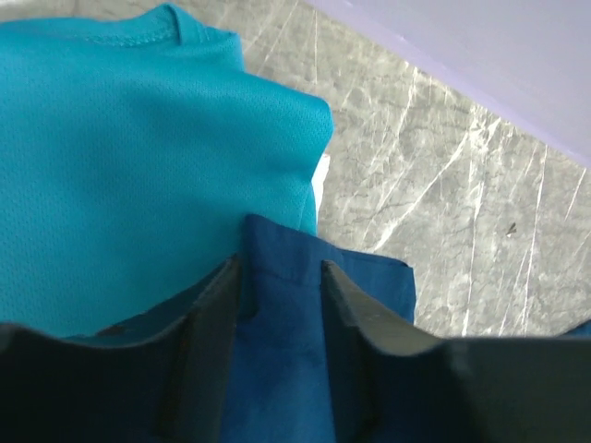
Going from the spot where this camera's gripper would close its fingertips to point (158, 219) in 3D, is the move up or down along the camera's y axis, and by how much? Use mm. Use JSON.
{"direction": "up", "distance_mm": 19}

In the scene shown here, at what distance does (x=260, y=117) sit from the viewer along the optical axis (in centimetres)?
14.1

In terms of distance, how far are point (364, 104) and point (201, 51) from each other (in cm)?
11.7

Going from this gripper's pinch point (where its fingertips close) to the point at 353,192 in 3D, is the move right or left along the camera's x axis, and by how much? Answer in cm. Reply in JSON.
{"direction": "right", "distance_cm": 4.3}

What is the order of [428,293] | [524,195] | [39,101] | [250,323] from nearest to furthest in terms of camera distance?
1. [39,101]
2. [250,323]
3. [428,293]
4. [524,195]

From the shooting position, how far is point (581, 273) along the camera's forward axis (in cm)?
42.4

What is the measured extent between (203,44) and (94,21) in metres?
0.040

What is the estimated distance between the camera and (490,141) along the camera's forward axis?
11.82 inches

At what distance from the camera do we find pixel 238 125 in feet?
0.455

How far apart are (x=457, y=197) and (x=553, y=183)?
15.5 centimetres

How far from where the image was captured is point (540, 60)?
244 millimetres

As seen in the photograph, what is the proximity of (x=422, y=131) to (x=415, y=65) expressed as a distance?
0.045 m

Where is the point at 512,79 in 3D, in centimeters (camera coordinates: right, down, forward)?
(16.0, -10.6, 26.2)

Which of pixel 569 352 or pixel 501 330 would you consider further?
pixel 501 330

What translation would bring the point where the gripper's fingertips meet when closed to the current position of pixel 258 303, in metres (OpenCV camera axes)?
(-0.010, 0.017, 0.007)

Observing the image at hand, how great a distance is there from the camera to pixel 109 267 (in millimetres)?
124

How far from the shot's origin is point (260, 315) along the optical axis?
157mm

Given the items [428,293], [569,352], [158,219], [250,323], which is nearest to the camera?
[569,352]

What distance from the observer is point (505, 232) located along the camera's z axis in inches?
12.91

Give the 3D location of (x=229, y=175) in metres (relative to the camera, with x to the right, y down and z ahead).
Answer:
(-0.026, -0.019, 0.144)

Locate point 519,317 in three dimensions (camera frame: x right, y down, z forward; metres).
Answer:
(0.227, 0.095, 0.361)

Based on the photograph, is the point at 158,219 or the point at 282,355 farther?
the point at 282,355

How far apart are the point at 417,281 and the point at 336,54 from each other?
0.171 m

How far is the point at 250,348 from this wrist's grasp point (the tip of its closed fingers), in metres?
0.041

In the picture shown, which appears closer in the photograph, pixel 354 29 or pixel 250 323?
pixel 250 323

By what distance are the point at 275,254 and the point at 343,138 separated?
3.88 inches

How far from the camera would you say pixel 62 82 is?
0.111 meters
